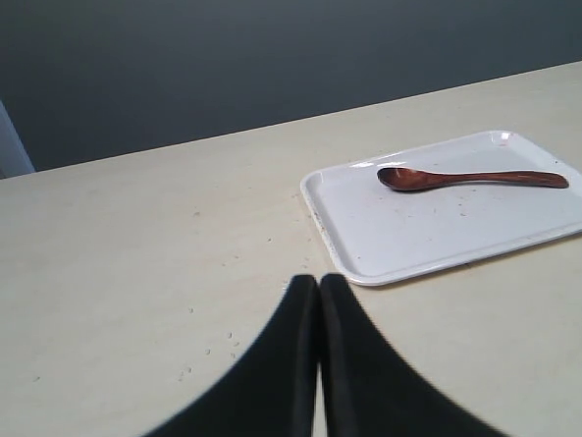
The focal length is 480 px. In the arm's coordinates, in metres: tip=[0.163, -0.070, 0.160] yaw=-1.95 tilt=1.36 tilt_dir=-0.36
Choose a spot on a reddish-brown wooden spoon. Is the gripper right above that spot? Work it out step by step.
Reddish-brown wooden spoon: pixel (471, 177)
Going straight down, the gripper lands: below the picture
Gap right in the picture: about 0.151 m
Gap up in the picture: about 0.350 m
Picture right, in the arm's axes = (cos(yaw), sin(yaw)) = (cos(-1.95), sin(-1.95)) = (-0.370, -0.929)
Picture up, in the arm's axes = (-sin(yaw), cos(yaw)) = (0.929, -0.370)
Move = gap right * picture right + gap up * picture up = 0.151 * (-0.370, -0.929) + 0.350 * (0.929, -0.370) = (0.269, -0.270) m
Target = tip + move = (0.163, -0.070) + (0.269, -0.270) = (0.432, -0.340) m
Distance to move = sqrt(0.269^2 + (-0.270)^2) = 0.381 m
Lined up (within 0.02 m)? 0.381 >= 0.02, so no
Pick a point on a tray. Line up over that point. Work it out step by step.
Tray: pixel (442, 235)
Going straight down, the gripper lands: below the picture
Gap right in the picture: about 0.100 m
Gap up in the picture: about 0.262 m
Picture right, in the arm's axes = (cos(yaw), sin(yaw)) = (cos(-1.95), sin(-1.95)) = (-0.370, -0.929)
Picture up, in the arm's axes = (-sin(yaw), cos(yaw)) = (0.929, -0.370)
Move = gap right * picture right + gap up * picture up = 0.100 * (-0.370, -0.929) + 0.262 * (0.929, -0.370) = (0.206, -0.190) m
Target = tip + move = (0.163, -0.070) + (0.206, -0.190) = (0.369, -0.260) m
Distance to move = sqrt(0.206^2 + (-0.190)^2) = 0.280 m
Lined up before moving (within 0.02 m)? 0.280 >= 0.02, so no
